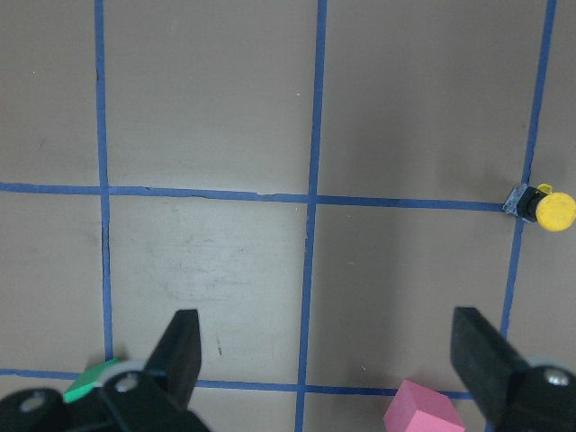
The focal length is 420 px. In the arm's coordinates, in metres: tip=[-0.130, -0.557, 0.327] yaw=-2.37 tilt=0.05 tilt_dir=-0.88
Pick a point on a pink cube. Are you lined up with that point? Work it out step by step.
Pink cube: at (418, 409)
Going straight down, the gripper lands at: (310, 206)
Offset right in the picture ≈ 0.113 m
Offset up in the picture ≈ -0.218 m
Picture right, in the arm's axes = (cos(yaw), sin(yaw)) = (cos(-2.37), sin(-2.37)) = (-0.717, -0.697)
Picture up, in the arm's axes = (-sin(yaw), cos(yaw)) = (0.697, -0.717)
Move = offset right × picture right + offset up × picture up = 0.113 × (-0.717, -0.697) + (-0.218) × (0.697, -0.717) = (-0.233, 0.078) m
Target = tip + move = (-0.130, -0.557) + (-0.233, 0.078) = (-0.363, -0.479) m
Distance to move = √((-0.233)² + 0.078²) = 0.246 m
Lined up (within 0.02 m)? 0.246 ≥ 0.02, so no
